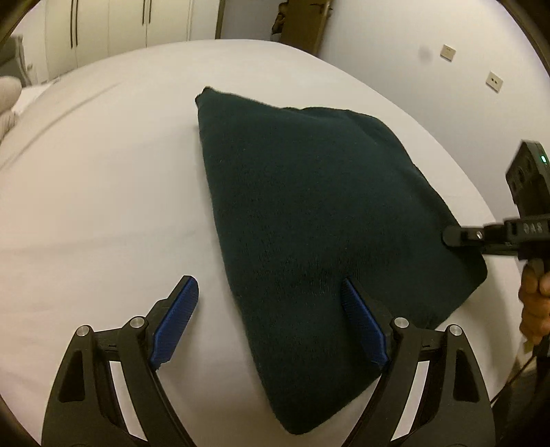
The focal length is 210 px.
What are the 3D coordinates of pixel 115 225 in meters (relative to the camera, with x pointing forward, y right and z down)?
(0.180, -0.161, 0.002)

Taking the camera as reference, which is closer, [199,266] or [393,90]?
[199,266]

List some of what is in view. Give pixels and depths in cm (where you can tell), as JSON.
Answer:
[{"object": "dark green knitted garment", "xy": [309, 213]}, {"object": "white bed", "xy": [103, 165], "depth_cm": 23.1}]

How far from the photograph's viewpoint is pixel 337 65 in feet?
5.280

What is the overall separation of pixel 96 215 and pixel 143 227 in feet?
0.240

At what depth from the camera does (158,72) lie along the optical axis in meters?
0.511

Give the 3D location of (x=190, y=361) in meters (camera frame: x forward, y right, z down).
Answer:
(0.124, -0.057, 0.100)

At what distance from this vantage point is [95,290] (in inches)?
5.39

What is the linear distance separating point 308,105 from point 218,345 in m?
0.460

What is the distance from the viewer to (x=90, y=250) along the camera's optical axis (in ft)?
0.519

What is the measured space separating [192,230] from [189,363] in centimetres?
11.9

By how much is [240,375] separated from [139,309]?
0.310 ft

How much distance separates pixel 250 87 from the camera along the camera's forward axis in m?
0.444

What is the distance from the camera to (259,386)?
0.395 ft

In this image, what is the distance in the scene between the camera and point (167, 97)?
37.6 centimetres

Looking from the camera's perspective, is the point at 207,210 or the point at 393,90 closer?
the point at 207,210

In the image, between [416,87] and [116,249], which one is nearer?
[116,249]

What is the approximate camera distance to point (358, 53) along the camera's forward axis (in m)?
1.330
